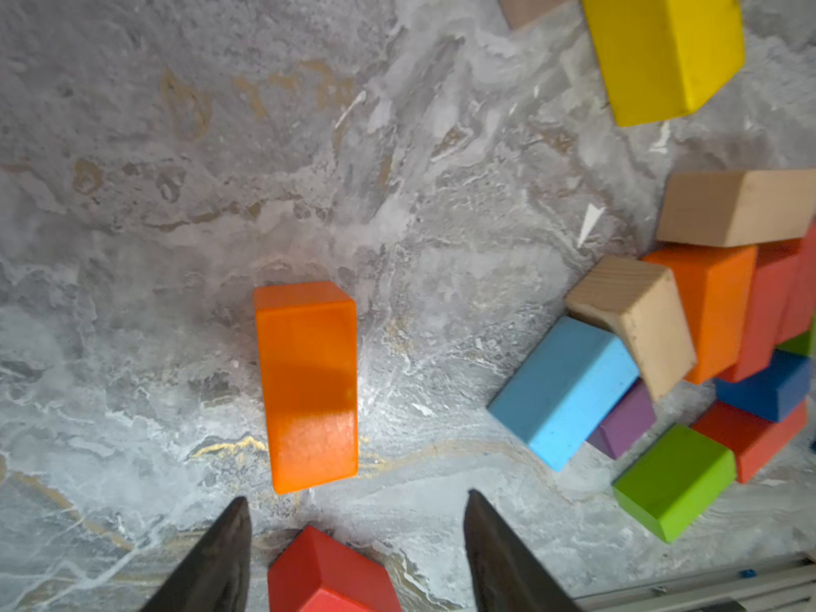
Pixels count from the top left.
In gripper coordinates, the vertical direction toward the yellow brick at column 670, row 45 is up.
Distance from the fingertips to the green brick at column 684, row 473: 9 in.
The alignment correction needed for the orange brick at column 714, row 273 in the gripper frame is 6 in right and 1 in up.
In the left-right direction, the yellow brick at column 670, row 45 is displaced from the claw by 4 in right.
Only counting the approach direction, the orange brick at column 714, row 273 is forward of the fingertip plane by 3 in.
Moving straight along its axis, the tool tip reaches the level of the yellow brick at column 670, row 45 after 3 in.
